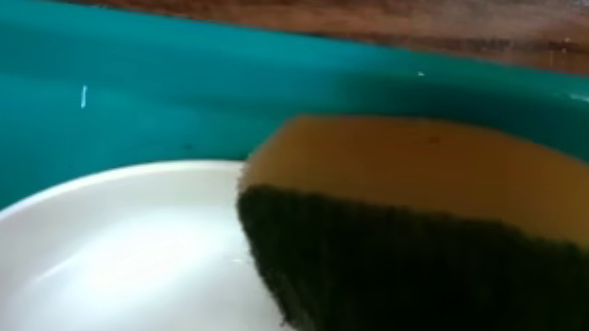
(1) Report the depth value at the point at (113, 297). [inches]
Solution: 5 inches
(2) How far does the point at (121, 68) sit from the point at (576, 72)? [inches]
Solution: 4 inches
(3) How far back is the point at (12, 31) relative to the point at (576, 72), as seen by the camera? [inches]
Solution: 1 inch
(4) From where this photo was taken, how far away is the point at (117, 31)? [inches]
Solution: 5 inches
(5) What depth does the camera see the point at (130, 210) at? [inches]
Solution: 5 inches
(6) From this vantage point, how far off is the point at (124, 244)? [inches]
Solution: 5 inches
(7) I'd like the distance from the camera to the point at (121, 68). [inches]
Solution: 5 inches
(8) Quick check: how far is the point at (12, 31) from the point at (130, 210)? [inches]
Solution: 2 inches
